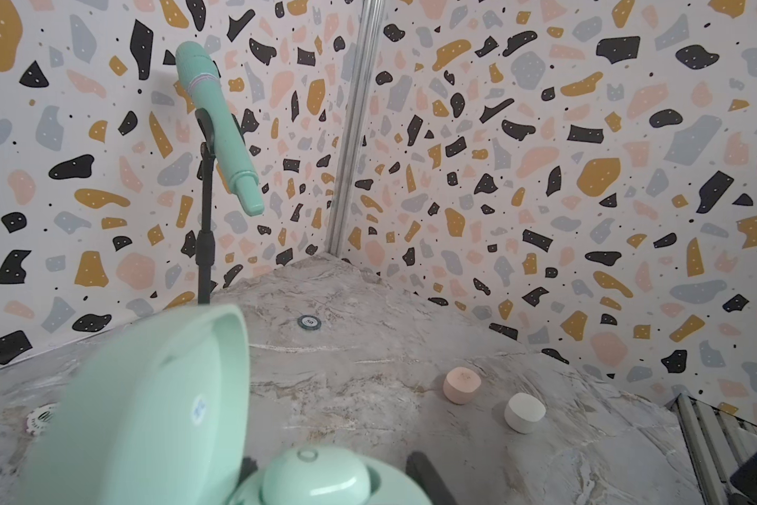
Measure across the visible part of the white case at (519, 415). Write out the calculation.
Real size ≈ 5.4 cm
Edges: (510, 427), (535, 397)
Size in pixels = √((535 - 510)² + (427 - 397)²) = 39 px
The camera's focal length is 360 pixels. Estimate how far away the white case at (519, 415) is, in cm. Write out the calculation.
Distance = focal length · real size / size in pixels = 360 · 5.4 / 39 = 49.8 cm
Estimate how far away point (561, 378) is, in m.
0.593
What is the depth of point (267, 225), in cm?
73.2
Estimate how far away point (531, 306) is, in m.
0.719
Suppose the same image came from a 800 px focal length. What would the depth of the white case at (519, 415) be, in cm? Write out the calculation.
Distance = focal length · real size / size in pixels = 800 · 5.4 / 39 = 110.8 cm
